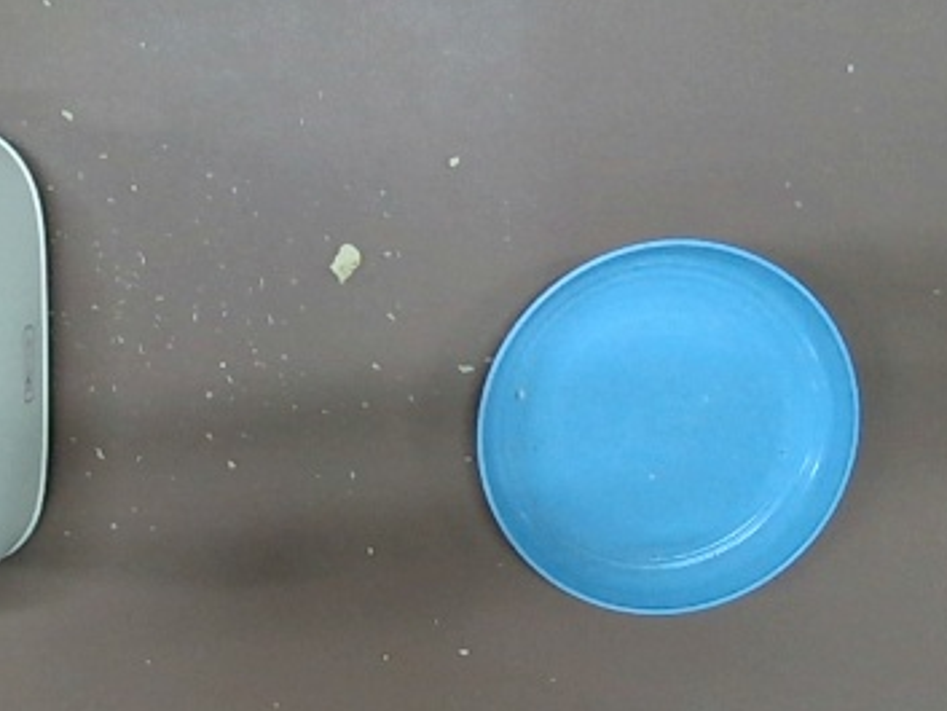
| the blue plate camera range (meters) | 0.551 |
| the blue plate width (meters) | 0.198 |
